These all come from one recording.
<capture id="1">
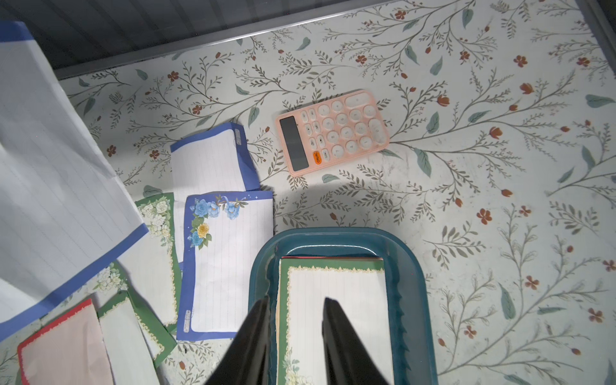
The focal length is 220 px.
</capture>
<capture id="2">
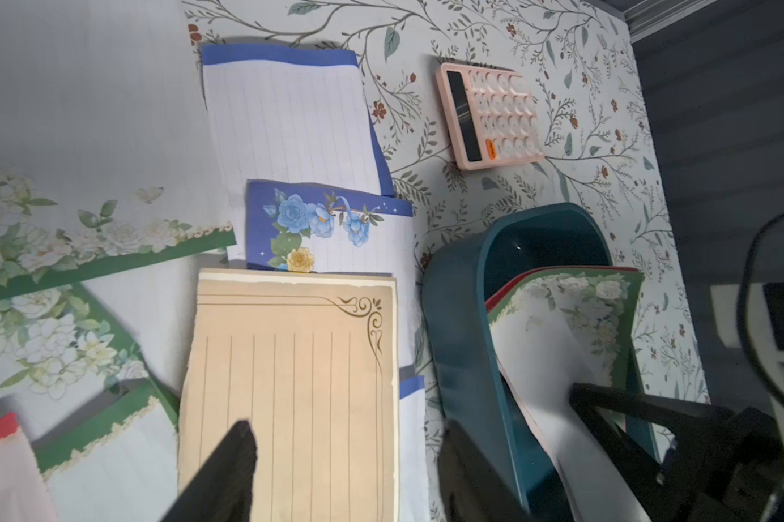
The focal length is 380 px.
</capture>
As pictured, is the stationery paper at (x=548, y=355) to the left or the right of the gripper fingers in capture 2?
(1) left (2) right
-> 2
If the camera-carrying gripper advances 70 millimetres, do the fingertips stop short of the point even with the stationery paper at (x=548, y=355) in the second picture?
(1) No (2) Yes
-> 2
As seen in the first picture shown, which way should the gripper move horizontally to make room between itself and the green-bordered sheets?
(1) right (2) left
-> 1
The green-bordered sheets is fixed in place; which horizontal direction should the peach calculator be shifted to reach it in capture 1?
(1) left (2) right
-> 1
